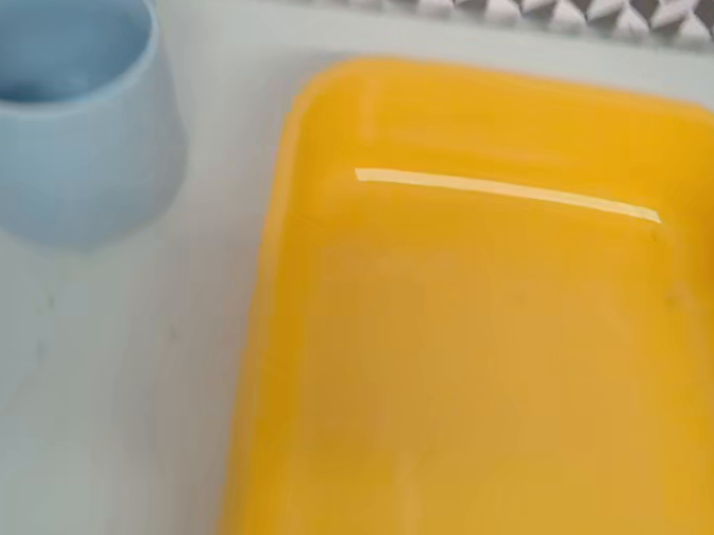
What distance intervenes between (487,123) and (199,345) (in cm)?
18.3

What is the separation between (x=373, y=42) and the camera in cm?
47.3

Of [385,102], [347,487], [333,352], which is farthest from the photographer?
[385,102]

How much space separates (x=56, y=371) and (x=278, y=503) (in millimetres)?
110

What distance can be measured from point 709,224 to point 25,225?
13.60 inches

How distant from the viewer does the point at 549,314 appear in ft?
1.188

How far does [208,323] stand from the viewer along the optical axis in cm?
33.3

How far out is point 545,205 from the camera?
405 millimetres

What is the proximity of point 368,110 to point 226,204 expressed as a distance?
8.8 centimetres

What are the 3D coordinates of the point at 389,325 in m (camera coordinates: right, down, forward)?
(0.015, 0.024, 0.344)

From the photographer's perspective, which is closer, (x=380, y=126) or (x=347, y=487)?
(x=347, y=487)

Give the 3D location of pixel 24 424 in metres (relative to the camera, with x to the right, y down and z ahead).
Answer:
(-0.138, 0.060, 0.300)

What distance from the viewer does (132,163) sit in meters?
0.324

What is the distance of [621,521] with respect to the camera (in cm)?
32.0

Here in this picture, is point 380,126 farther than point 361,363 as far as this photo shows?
Yes

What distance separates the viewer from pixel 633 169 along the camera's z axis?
39.8 cm

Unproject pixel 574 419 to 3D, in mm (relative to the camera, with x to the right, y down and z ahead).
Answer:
(98, 62, 338)

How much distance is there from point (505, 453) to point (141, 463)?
6.06 inches

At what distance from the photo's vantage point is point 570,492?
0.322 m

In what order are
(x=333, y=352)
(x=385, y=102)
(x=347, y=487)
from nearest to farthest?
(x=347, y=487), (x=333, y=352), (x=385, y=102)

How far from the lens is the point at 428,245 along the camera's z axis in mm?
374

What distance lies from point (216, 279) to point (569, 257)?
0.185 m
